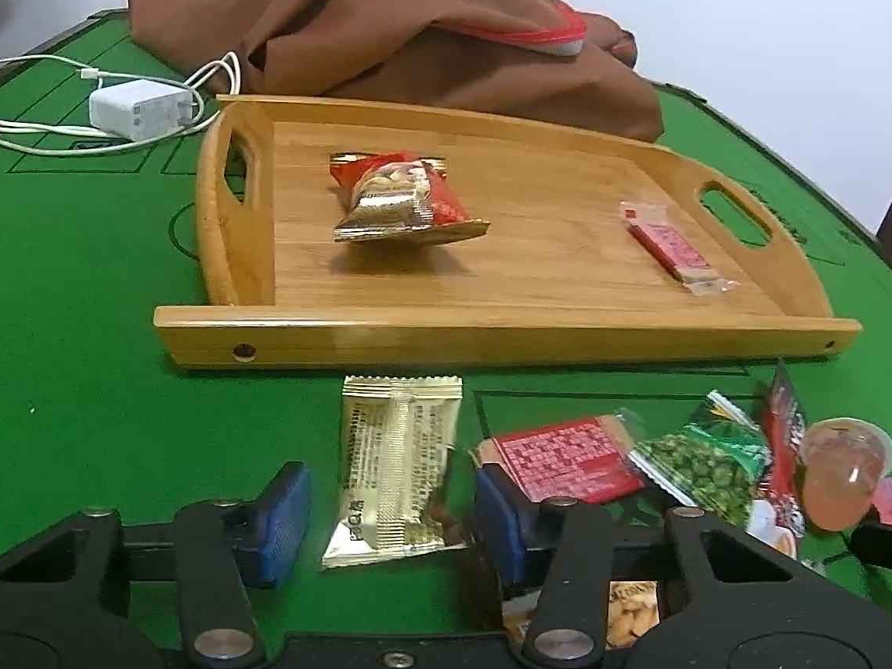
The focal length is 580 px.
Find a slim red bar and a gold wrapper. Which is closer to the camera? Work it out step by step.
Slim red bar: at (669, 246), depth ≈ 32.0 cm
Gold wrapper: at (397, 467), depth ≈ 15.7 cm
Comparison: 15.7 < 32.0
Answer: gold wrapper
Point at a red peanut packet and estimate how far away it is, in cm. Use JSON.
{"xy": [405, 203], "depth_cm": 24.7}
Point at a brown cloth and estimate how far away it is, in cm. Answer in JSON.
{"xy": [401, 40], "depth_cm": 36.5}
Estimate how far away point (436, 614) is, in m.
0.15
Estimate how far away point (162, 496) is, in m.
0.17
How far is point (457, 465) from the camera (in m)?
0.19
